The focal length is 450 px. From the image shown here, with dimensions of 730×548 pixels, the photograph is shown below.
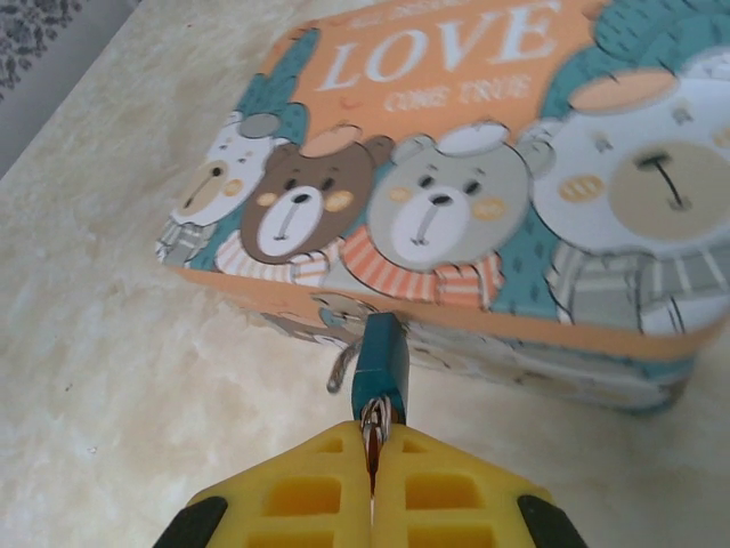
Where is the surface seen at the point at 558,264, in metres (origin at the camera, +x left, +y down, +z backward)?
(-0.041, -0.003, -0.096)

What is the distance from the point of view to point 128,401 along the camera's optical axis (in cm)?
24.4

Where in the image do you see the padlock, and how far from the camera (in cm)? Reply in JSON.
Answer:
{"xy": [380, 357], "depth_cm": 9.6}

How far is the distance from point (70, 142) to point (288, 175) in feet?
1.53

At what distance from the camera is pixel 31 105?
61.3 centimetres

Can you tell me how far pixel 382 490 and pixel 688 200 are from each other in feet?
0.27

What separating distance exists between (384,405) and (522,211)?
0.06m

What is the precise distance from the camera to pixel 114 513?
8.27 inches

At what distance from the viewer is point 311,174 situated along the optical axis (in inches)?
5.71

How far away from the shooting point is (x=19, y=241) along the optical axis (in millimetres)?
419

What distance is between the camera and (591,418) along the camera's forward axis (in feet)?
0.47

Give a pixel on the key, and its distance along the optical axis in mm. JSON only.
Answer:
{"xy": [374, 420], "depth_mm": 89}

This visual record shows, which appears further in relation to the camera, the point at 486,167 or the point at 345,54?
the point at 345,54

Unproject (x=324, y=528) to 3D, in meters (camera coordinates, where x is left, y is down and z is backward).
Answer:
(0.005, 0.032, -0.058)

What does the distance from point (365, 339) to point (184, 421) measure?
15.5 cm

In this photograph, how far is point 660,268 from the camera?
0.09 metres

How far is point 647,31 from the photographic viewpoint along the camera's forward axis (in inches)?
4.50

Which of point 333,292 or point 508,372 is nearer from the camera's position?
point 333,292

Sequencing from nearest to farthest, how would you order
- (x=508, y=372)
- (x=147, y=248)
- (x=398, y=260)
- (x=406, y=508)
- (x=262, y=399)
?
1. (x=406, y=508)
2. (x=398, y=260)
3. (x=508, y=372)
4. (x=262, y=399)
5. (x=147, y=248)
